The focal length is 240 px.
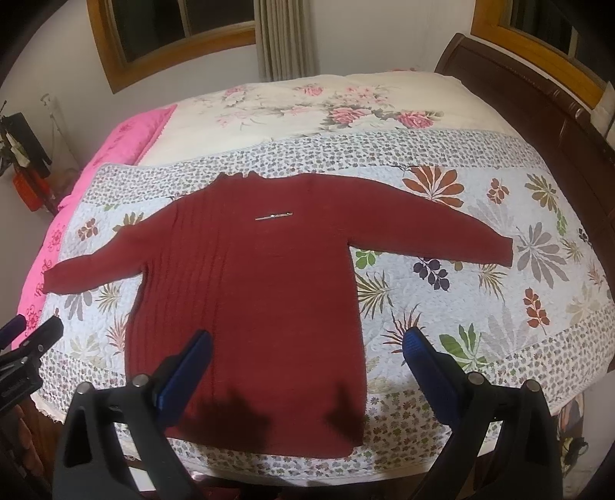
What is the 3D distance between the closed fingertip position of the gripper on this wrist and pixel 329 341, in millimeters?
263

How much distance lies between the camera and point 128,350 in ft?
1.170

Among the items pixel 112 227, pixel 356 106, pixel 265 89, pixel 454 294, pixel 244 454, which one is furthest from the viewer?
pixel 265 89

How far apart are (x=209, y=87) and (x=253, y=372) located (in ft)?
6.711

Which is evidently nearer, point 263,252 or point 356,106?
point 263,252

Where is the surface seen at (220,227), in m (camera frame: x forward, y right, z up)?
(0.495, -0.190, 0.078)

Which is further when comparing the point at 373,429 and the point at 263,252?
the point at 263,252

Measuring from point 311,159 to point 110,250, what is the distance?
598mm

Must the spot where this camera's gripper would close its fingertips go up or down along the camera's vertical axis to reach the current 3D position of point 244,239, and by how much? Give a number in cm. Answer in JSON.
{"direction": "up", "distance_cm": 8.6}

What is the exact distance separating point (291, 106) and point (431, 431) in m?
1.090

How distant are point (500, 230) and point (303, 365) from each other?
0.536m

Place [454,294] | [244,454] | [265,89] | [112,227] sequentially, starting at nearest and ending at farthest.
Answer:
[244,454], [454,294], [112,227], [265,89]

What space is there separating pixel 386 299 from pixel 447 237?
200 millimetres

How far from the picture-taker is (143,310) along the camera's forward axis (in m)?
0.400

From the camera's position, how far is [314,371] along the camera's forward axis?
0.349 metres

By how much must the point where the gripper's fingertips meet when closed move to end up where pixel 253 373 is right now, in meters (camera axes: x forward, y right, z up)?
(0.219, -0.088, -0.142)

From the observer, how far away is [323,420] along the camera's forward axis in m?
0.310

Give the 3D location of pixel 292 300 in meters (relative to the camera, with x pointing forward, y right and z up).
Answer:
(0.409, -0.024, -0.065)

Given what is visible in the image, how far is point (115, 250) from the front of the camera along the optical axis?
477mm

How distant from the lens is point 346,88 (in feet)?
2.775

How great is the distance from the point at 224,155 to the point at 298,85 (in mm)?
648

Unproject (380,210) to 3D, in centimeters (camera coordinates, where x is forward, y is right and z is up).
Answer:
(47.5, 15.5, 11.1)

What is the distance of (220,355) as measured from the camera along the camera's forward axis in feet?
1.188

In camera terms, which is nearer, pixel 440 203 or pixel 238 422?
pixel 238 422

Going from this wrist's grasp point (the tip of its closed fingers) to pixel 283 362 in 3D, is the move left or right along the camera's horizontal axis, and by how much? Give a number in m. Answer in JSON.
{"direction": "left", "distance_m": 0.038}

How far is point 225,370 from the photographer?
34.9cm

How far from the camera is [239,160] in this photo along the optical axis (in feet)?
2.031
